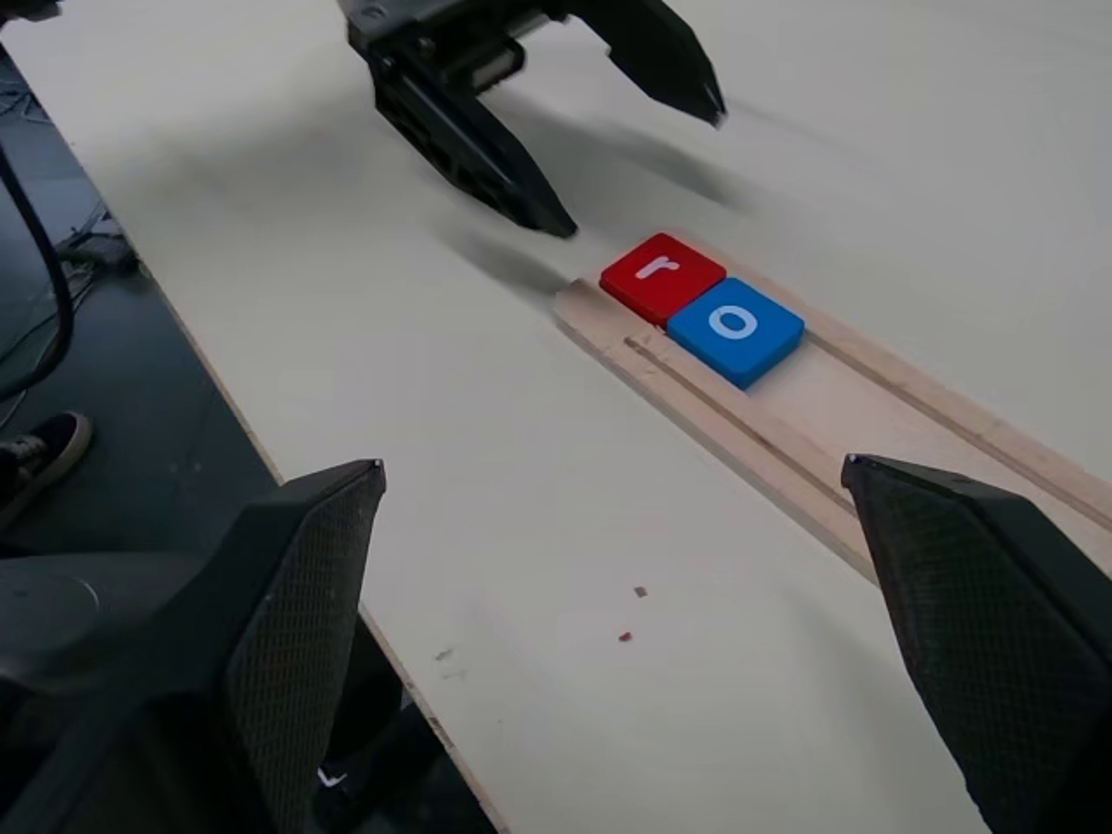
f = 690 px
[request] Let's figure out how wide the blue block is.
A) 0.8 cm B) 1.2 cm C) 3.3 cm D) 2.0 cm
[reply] C
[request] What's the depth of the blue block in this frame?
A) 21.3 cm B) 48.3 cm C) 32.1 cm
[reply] A
